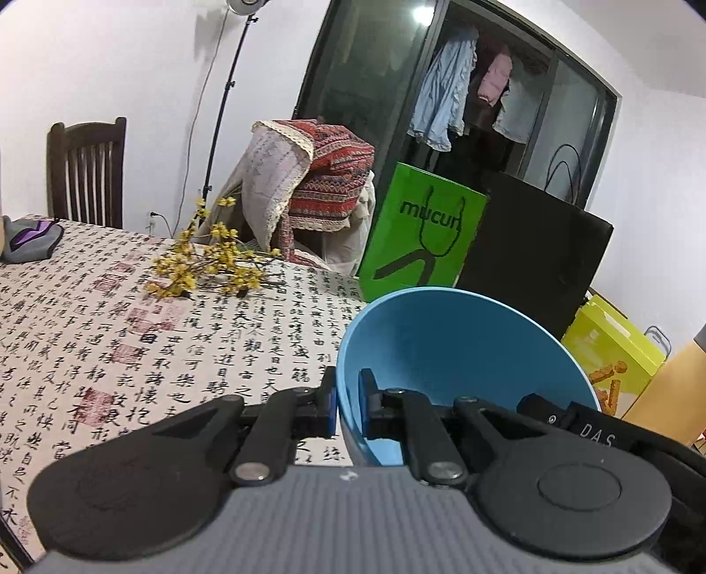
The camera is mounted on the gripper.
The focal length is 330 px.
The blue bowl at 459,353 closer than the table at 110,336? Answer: Yes
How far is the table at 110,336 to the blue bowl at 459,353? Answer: 41.7 centimeters
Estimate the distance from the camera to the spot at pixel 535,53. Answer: 176.6 centimeters
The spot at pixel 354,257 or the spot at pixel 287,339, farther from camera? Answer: The spot at pixel 354,257
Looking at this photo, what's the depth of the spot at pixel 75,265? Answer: 44.7 centimeters
